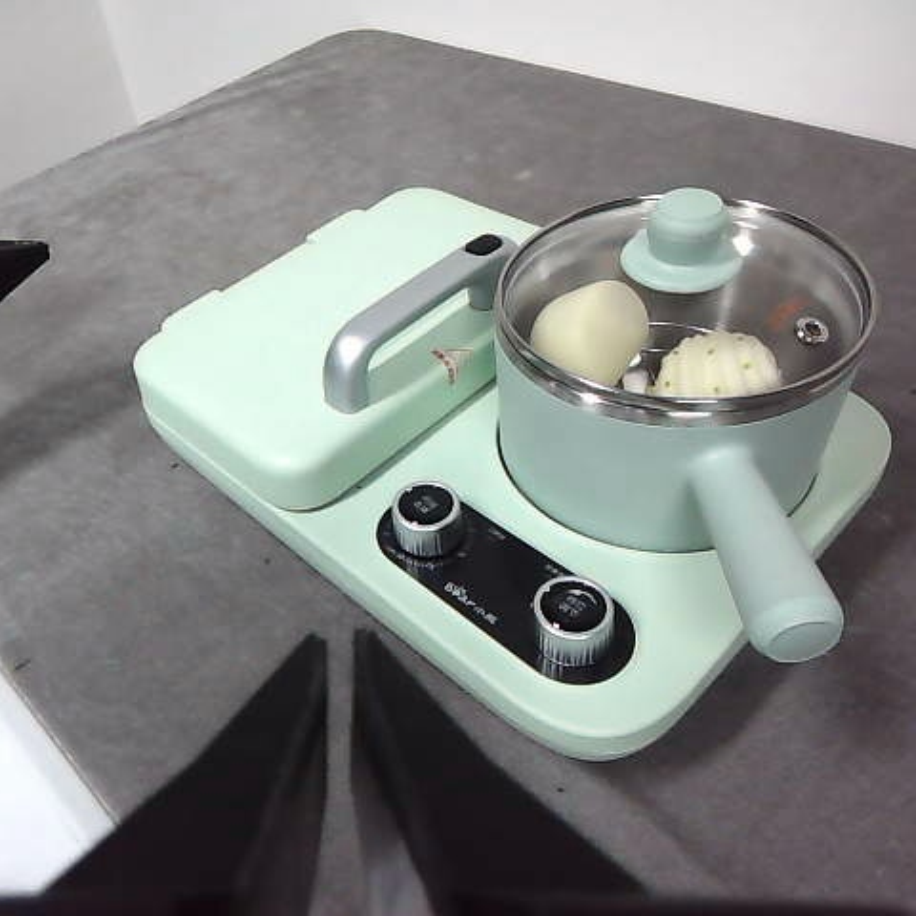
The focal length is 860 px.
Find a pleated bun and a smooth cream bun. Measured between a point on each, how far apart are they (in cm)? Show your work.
Pleated bun: at (714, 363), depth ≈ 38.1 cm
Smooth cream bun: at (588, 331), depth ≈ 41.5 cm
Gap across the image ≈ 4.9 cm
Depth gap = 41.5 - 38.1 = 3.4 cm
Total distance = √(gap across the image² + depth gap²) = √(4.9² + 3.4²) = 6.0 cm
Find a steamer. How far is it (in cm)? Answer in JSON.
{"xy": [647, 449], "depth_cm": 35.3}
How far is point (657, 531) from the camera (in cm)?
38.6
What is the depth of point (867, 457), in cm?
41.9
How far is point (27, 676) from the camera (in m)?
0.463
